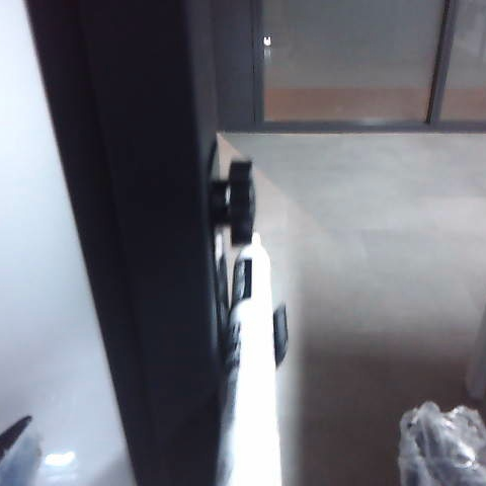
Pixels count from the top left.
Which direction, left or right, would the black post located at (136, 232) need to go to end up on the other side of the marker pen located at (253, 354) as seen by the camera?
1. right
2. left

1

Suppose a straight sweep across the picture passes the marker pen located at (253, 354) and then the black post located at (136, 232). Does it end on the right or left side?
1. left
2. right

1

If you swept your eyes down from the top edge of the picture, which of the black post located at (136, 232) or the marker pen located at (253, 354) would you come to first?
1. the marker pen
2. the black post

2

Suppose the wrist-camera picture is spun 180 degrees. Of the black post located at (136, 232) or the marker pen located at (253, 354), which ends up closer to the image's top?
1. the marker pen
2. the black post

1

